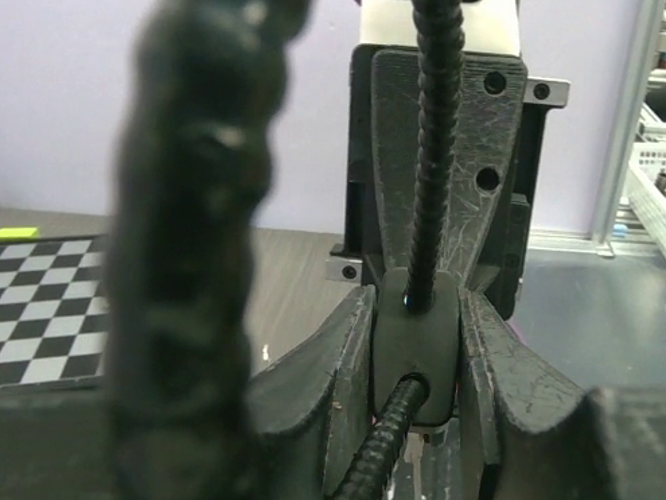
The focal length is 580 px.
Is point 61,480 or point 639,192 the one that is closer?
point 61,480

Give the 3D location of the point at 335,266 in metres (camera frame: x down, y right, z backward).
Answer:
(0.006, 0.002, -0.238)

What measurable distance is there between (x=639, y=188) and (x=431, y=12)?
91.5 centimetres

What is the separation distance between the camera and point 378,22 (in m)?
0.199

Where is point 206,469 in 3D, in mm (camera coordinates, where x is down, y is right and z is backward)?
(17, -10, -48)

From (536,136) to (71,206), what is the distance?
3.190 ft

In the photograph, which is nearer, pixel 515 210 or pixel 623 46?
pixel 515 210

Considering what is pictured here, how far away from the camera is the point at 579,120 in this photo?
79.7 centimetres

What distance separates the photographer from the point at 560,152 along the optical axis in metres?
0.829

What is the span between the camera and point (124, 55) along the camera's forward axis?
885 mm

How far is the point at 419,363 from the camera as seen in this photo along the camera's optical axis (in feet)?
0.403

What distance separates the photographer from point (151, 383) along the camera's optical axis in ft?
0.144

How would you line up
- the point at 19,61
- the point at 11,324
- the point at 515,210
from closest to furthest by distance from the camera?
the point at 515,210 → the point at 11,324 → the point at 19,61

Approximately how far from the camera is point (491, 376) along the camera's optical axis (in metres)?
0.087

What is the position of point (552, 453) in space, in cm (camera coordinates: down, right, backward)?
(1.6, 1.7, -4.4)

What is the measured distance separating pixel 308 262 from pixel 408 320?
2.422 ft

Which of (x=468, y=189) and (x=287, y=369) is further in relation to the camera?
(x=468, y=189)

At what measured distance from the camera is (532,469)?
5.0cm

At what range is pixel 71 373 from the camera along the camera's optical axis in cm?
65.2

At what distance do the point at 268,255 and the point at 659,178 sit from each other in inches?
26.95

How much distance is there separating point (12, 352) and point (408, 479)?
448 millimetres

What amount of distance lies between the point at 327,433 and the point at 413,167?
0.399ft

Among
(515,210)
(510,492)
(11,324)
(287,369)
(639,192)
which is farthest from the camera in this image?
(639,192)
